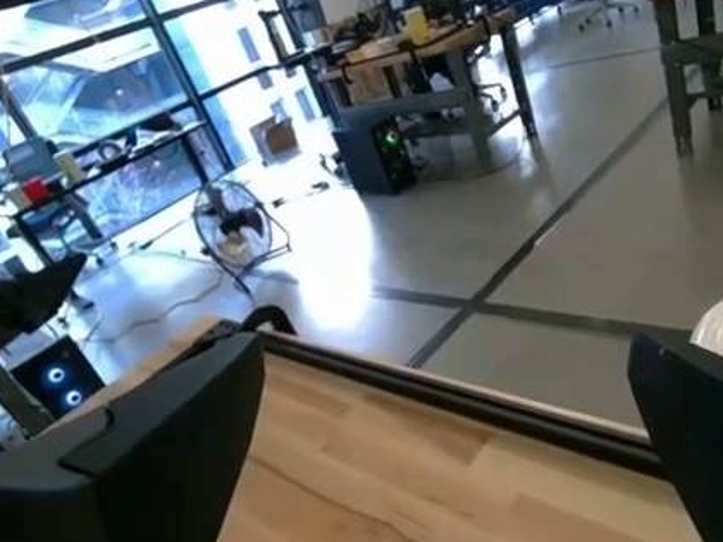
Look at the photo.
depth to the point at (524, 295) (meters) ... 2.22
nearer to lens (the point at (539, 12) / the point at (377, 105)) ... point at (377, 105)
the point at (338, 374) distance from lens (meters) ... 0.69
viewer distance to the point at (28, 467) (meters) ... 0.06
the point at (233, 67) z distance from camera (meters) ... 5.17
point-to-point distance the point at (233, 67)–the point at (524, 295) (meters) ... 3.97
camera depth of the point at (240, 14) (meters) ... 5.14
